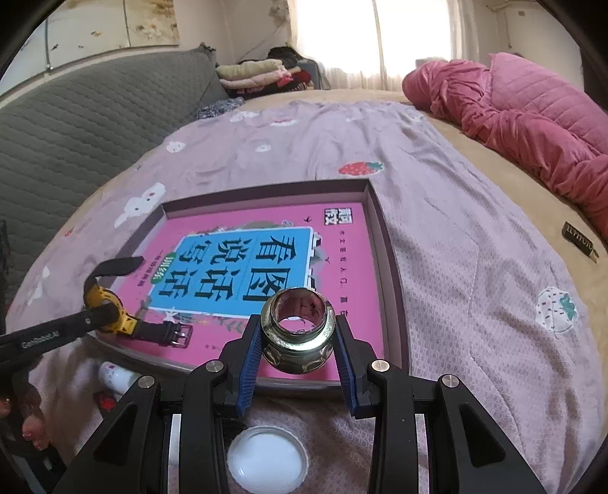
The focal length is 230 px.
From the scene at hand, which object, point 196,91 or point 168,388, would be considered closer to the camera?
point 168,388

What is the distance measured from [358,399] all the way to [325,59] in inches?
114.33

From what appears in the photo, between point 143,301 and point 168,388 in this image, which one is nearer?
point 168,388

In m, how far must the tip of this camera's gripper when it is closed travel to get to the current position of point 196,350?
0.094

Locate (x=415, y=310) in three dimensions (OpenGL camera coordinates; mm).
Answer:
(88, -38, -161)

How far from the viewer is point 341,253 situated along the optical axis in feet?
0.705

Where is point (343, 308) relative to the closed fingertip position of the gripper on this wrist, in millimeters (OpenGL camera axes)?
(32, 0, -43)

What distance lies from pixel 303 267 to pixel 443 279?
0.415ft

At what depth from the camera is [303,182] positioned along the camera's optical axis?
0.272 meters

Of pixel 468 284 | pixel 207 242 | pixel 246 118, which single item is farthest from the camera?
pixel 246 118

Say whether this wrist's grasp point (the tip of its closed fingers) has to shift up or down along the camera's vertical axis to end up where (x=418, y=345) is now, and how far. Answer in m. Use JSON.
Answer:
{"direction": "down", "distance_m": 0.024}

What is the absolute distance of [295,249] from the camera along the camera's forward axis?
0.749 ft

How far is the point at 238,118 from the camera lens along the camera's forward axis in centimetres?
74.8

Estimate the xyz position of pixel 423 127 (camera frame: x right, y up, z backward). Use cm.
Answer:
(30.2, 32.5, -45.0)

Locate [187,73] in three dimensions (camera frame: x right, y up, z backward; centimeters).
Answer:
(-69.8, 116.4, -98.5)

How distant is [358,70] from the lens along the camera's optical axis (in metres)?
1.891

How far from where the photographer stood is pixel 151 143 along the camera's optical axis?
828 mm

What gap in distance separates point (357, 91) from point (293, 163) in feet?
4.206

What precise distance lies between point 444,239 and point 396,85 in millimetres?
2685

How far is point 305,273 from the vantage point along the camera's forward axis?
8.08 inches

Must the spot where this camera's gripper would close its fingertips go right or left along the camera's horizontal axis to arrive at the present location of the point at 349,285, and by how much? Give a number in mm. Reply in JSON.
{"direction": "right", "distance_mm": 39}

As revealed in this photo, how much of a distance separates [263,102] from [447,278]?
1.393 meters

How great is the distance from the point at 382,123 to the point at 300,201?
422 millimetres

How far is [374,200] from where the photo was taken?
23.2 cm

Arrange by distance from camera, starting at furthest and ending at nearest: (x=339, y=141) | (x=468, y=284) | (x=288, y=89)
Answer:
(x=288, y=89) > (x=339, y=141) > (x=468, y=284)

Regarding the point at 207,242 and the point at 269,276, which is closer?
the point at 269,276

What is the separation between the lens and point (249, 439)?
119mm
